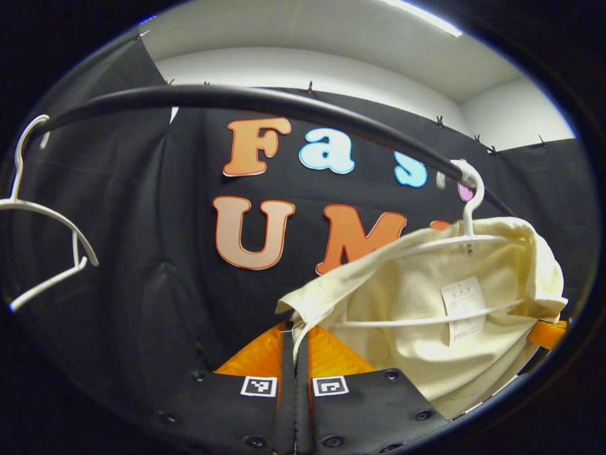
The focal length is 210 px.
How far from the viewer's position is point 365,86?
663 millimetres

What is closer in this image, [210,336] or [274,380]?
[274,380]

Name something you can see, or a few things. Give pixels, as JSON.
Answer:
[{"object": "cream shirt", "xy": [446, 316]}, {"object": "black rail", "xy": [269, 101]}, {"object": "empty white hanger", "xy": [52, 212]}]

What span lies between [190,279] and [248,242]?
0.271 meters

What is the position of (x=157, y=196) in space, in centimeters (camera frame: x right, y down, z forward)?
(-45.7, -11.3, 51.0)

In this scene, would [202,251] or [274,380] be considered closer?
[274,380]

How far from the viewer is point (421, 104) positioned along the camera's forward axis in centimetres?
64.9

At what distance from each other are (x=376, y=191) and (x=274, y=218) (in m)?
0.329

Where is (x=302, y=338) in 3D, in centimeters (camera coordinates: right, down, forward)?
(0.1, 7.8, 10.8)

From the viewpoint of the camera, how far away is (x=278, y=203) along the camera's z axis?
56.6 centimetres

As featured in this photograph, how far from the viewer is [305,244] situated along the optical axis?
1.893 ft

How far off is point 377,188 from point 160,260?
2.433ft

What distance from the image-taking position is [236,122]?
0.570 metres

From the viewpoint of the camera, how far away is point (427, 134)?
2.010ft

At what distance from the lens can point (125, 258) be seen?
38.4 centimetres

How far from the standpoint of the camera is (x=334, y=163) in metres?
0.583

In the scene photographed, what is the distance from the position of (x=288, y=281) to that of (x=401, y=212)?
44.2 centimetres

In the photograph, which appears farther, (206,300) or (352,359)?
(206,300)
